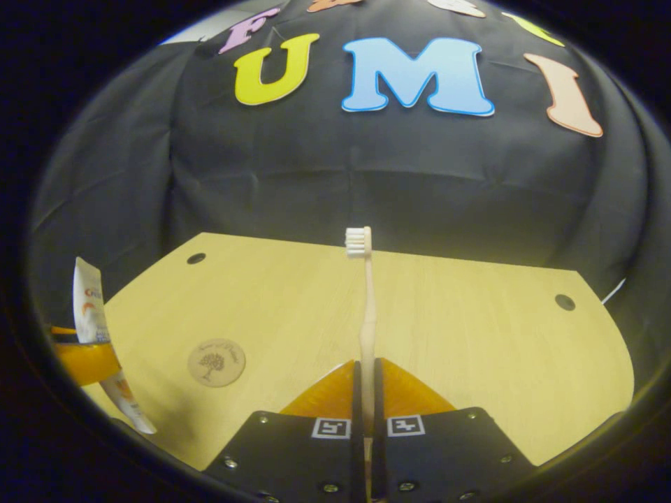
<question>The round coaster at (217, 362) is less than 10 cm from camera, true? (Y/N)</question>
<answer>N</answer>
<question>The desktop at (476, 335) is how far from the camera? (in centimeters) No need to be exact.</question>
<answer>25 cm</answer>
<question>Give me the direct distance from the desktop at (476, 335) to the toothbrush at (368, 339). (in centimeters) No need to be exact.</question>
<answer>22 cm</answer>
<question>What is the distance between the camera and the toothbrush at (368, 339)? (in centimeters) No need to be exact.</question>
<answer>13 cm</answer>
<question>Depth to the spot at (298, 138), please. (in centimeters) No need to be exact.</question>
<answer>54 cm</answer>
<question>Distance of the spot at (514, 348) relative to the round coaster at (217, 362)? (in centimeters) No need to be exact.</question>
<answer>41 cm</answer>
